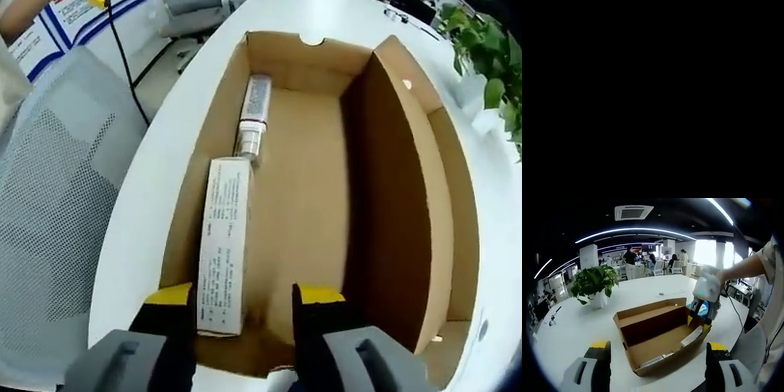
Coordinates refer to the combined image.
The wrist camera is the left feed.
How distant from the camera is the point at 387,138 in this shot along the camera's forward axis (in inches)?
6.13

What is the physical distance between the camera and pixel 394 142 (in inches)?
5.66

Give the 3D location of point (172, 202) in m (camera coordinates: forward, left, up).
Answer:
(0.197, 0.092, -0.008)

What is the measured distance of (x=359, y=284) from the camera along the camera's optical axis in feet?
0.522

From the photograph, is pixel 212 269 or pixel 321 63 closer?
pixel 212 269

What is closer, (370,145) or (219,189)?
(219,189)

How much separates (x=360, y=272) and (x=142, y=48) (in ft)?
6.966

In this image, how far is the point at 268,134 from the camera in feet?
0.724

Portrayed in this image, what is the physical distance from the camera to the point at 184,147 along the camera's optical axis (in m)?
0.222

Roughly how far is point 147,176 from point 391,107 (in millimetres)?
268

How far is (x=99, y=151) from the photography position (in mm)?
195

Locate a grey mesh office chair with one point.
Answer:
[50, 210]

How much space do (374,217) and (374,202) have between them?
0.015 meters

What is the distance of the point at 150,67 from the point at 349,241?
7.076 ft

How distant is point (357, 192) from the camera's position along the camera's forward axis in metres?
0.195

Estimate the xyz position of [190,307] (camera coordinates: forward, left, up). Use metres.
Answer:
(0.084, 0.033, -0.054)

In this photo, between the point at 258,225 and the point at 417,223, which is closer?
the point at 417,223

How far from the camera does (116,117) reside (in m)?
0.203

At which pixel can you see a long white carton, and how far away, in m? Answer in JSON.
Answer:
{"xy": [224, 244], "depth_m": 0.120}

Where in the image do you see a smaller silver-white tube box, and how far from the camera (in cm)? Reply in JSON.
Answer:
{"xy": [254, 113], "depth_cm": 19.7}
